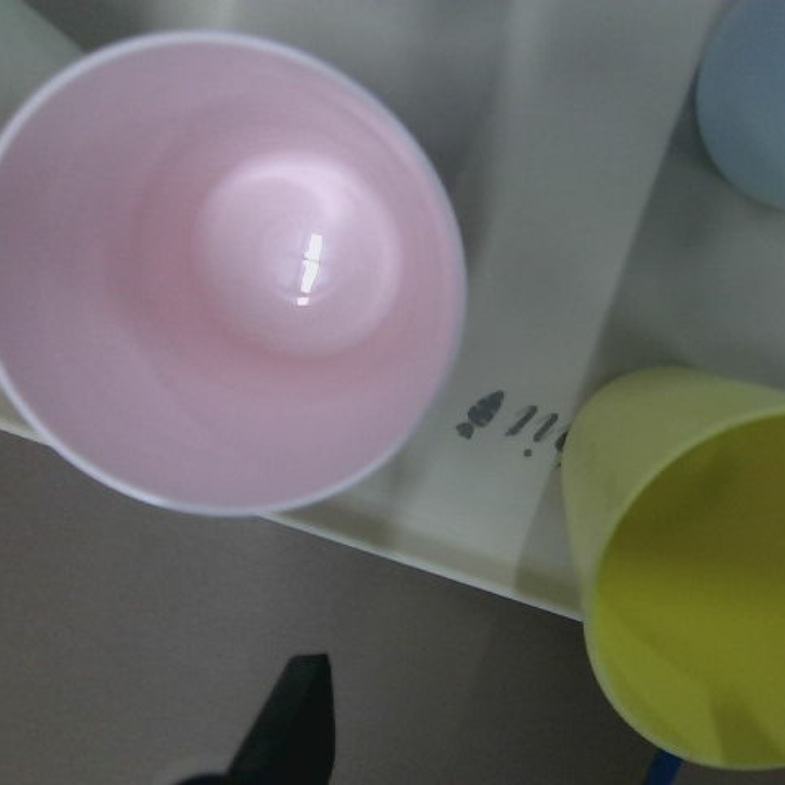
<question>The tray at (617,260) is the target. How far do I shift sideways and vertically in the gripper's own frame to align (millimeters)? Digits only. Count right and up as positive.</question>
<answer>[+19, +88]</answer>
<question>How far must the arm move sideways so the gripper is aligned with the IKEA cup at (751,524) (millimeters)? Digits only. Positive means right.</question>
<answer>+56</answer>
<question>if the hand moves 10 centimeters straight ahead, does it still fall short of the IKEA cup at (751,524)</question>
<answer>nope</answer>
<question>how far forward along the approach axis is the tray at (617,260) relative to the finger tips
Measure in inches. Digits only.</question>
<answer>2</answer>
